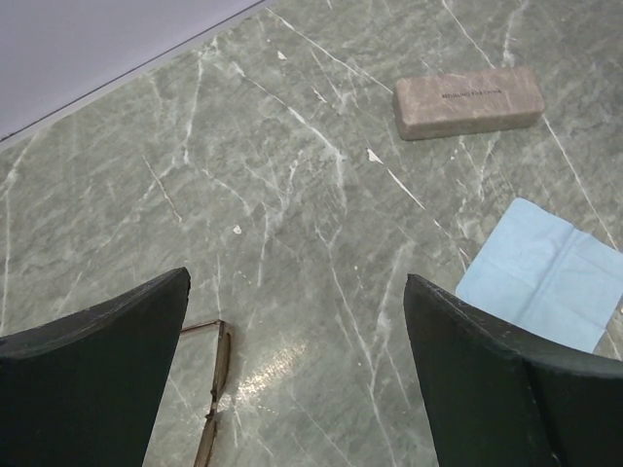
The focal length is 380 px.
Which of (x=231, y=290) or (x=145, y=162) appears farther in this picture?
(x=145, y=162)

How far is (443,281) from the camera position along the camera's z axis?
15.25 inches

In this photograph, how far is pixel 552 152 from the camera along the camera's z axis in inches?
17.05

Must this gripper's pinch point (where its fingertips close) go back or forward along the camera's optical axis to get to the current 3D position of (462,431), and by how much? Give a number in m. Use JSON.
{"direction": "back", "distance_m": 0.058}

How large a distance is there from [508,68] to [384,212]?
22.5 centimetres

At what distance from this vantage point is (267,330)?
0.380 metres

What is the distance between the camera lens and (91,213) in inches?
17.24

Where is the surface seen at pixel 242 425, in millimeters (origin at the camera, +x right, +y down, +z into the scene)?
(-62, 175, 350)

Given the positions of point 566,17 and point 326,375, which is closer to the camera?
point 326,375

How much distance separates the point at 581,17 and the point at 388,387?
1.778ft

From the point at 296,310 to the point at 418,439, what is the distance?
16.0cm

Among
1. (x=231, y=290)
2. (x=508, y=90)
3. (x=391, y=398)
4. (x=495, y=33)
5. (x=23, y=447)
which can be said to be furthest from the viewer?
(x=495, y=33)

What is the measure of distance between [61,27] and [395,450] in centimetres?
57.6

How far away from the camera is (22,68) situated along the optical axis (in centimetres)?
44.8

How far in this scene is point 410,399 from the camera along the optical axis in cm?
35.0

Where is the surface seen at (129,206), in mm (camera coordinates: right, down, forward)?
(-208, -34, 438)

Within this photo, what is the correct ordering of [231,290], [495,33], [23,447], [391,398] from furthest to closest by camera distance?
[495,33] > [231,290] > [391,398] > [23,447]

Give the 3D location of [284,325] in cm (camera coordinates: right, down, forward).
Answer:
(-2.5, 8.9, 38.0)

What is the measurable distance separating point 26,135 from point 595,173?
68.7 centimetres

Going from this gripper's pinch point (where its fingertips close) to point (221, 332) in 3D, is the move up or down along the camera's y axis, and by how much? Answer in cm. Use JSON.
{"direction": "down", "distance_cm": 6.9}

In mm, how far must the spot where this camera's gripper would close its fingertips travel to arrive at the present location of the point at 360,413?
252

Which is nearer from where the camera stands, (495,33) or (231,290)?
(231,290)

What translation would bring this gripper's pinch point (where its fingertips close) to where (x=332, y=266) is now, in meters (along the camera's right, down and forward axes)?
(0.029, 0.014, 0.250)

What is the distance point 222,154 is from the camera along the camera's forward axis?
0.456 m

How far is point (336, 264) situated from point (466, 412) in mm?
311

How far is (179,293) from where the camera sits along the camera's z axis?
0.461ft

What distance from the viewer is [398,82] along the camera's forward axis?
0.439 m
